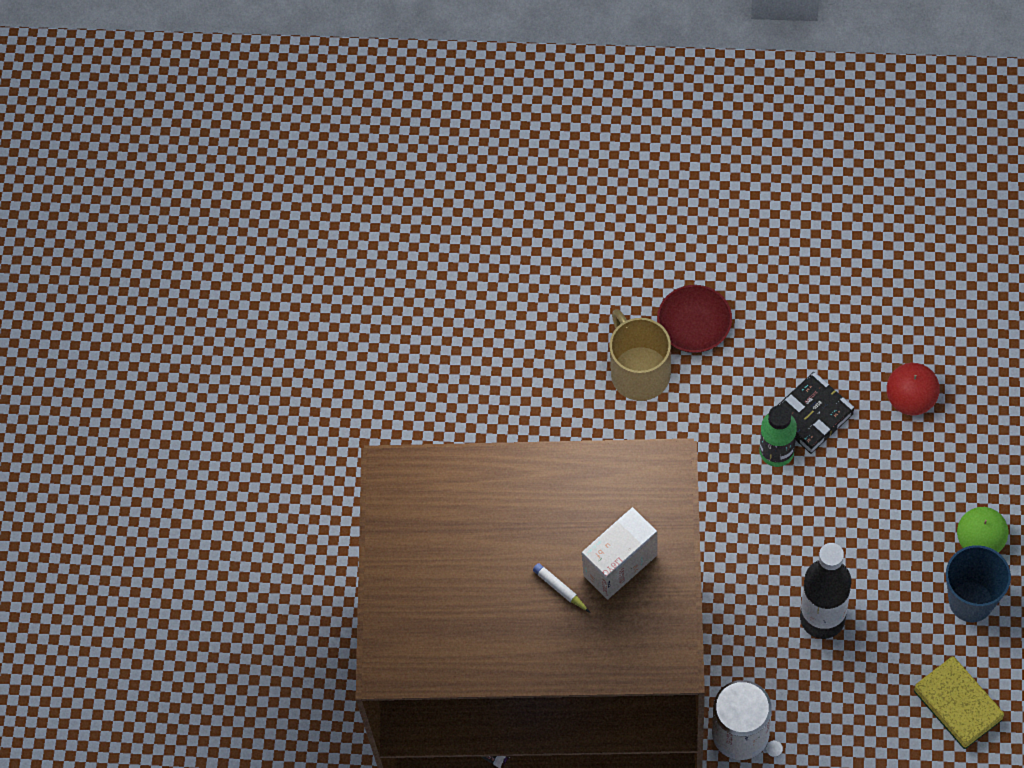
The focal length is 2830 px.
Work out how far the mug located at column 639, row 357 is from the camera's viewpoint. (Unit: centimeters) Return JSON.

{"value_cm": 391}

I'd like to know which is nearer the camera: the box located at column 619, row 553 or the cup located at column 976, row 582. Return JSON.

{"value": "box"}

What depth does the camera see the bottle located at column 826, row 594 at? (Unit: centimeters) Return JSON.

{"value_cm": 359}

